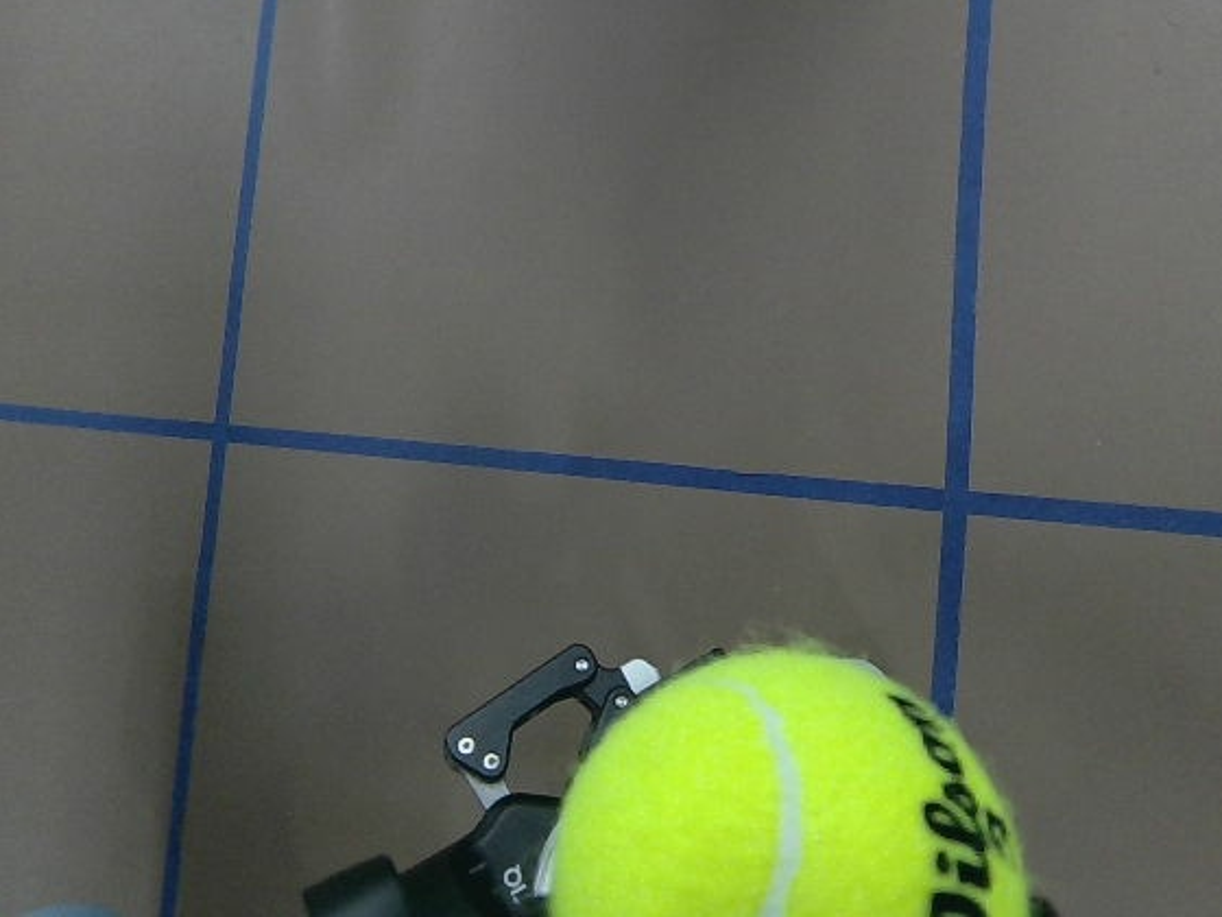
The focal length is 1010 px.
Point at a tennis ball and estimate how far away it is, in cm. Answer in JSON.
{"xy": [780, 780], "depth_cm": 14.1}
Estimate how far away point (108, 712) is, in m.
0.574
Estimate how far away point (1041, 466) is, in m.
0.424
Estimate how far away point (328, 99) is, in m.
0.560
